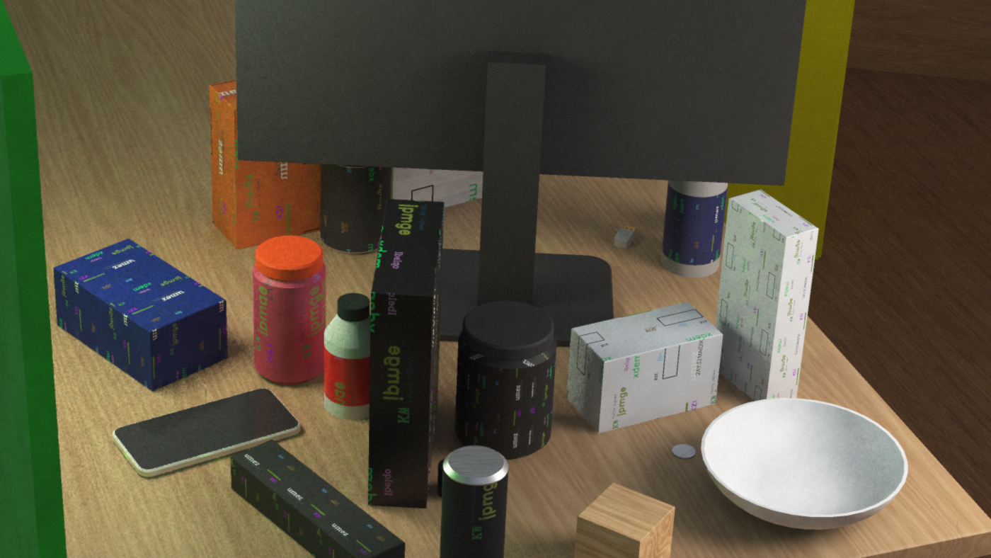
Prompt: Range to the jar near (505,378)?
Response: 1.99 m.

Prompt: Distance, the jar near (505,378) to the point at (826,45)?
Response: 1.92 m.

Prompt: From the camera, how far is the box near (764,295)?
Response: 2.08 m.

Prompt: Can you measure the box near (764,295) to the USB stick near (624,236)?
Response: 0.33 m.

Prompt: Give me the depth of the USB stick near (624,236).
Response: 2.39 m.

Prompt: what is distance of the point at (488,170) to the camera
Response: 2.17 m.

